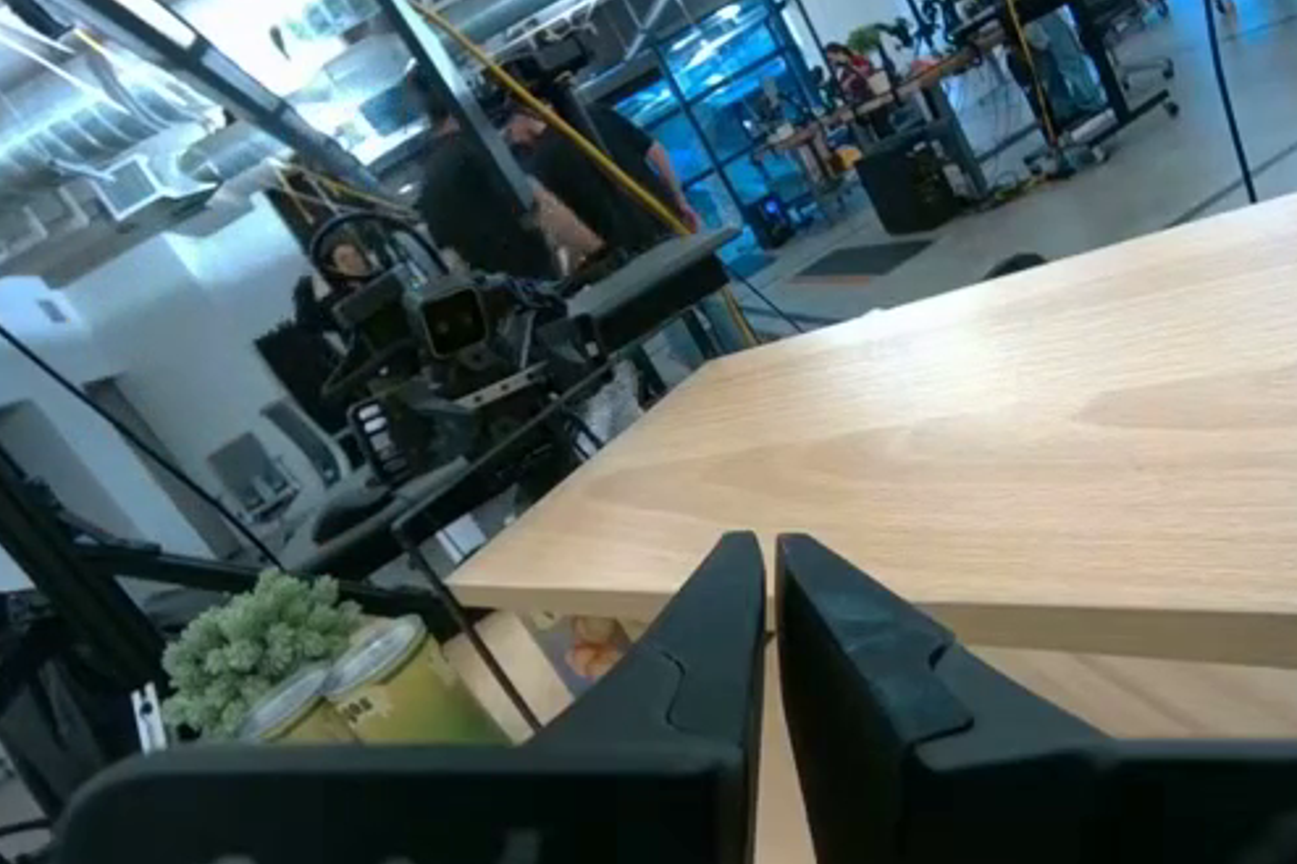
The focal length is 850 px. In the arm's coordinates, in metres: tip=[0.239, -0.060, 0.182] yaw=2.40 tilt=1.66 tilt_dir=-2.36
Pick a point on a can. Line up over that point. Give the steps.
Can: pixel (400, 697)
Spot straight below the gripper: (936, 847)
Offset right in the image: about -0.269 m
Offset up in the image: about 0.325 m
Image right, in the arm's axes = (cos(yaw), sin(yaw)) = (cos(2.40), sin(2.40)) = (-0.737, 0.675)
Image up, in the arm's axes = (-sin(yaw), cos(yaw)) = (-0.675, -0.737)
Move = offset right * image right + offset up * image up = -0.269 * (-0.737, 0.675) + 0.325 * (-0.675, -0.737) = (-0.021, -0.421) m
Goal = tip + move = (0.239, -0.060) + (-0.021, -0.421) = (0.218, -0.481) m
Distance to move = sqrt((-0.021)^2 + (-0.421)^2) = 0.422 m
Lined up already (within 0.02 m)? 0.422 >= 0.02, so no
